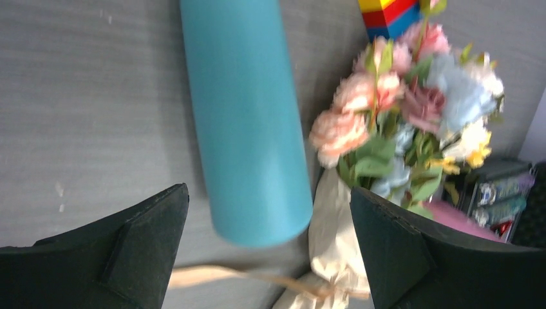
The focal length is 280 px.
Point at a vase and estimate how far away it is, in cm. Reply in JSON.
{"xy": [248, 123], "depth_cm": 20.7}
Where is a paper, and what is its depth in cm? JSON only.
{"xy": [335, 239], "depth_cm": 32.4}
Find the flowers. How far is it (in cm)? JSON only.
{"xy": [412, 109], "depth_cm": 27.1}
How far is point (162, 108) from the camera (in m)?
0.249
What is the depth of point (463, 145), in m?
0.308
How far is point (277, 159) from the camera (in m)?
0.217
